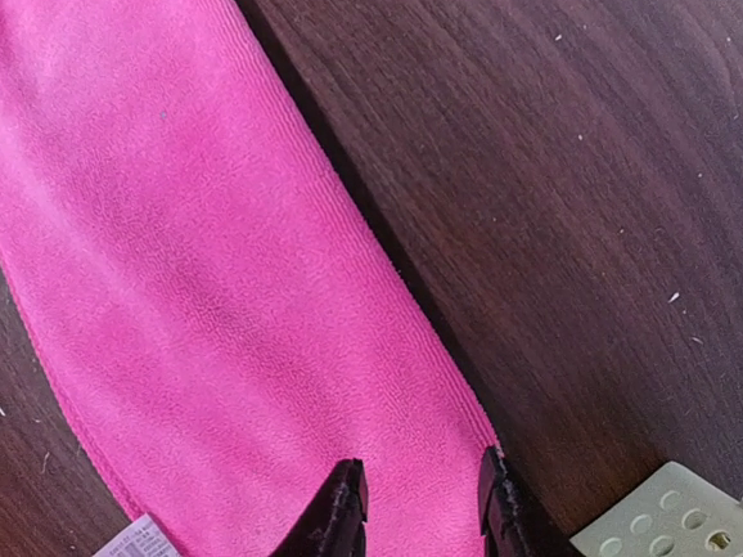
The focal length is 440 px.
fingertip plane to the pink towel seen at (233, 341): 4 cm
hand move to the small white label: left by 12 cm; down by 7 cm; forward by 0 cm
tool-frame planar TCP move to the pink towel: left by 6 cm; up by 1 cm
